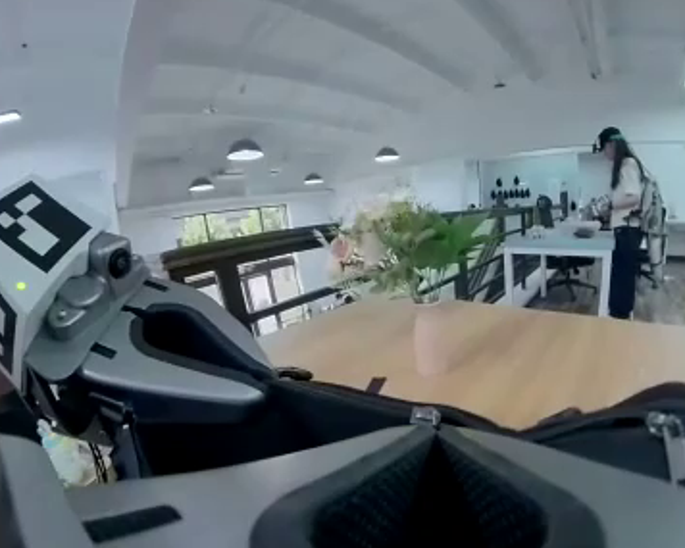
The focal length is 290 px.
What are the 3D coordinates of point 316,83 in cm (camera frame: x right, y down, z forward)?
(-57.2, -309.3, 447.9)

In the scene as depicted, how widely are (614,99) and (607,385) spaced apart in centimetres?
608.7

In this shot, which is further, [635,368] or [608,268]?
[608,268]

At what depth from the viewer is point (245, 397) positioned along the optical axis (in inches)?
6.02

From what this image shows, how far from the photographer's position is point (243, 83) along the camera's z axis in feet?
13.871

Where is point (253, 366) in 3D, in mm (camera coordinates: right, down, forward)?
(-53, 52, 169)

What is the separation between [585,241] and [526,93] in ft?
14.430

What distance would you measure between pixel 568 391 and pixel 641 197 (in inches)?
85.47

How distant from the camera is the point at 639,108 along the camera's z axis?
287.5 cm

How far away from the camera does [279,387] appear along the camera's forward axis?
159 mm

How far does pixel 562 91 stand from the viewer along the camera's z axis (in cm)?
381.5

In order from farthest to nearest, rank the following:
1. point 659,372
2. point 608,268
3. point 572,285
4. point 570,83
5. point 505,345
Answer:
point 570,83 > point 572,285 > point 608,268 > point 505,345 > point 659,372

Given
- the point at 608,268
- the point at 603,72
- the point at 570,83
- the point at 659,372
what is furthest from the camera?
the point at 570,83

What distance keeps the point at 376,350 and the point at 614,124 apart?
6.001 m

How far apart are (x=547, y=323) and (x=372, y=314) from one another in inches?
18.57

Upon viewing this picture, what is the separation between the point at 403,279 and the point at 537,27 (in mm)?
4637

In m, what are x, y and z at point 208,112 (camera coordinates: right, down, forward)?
(-2.333, -2.626, 4.623)

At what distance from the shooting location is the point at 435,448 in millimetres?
92

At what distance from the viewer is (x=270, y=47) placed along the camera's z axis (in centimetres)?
354.2

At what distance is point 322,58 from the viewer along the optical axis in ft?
12.822

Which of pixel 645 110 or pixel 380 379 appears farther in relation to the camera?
pixel 645 110

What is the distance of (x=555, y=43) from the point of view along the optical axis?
2822 millimetres

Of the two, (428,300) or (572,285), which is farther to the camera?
(572,285)
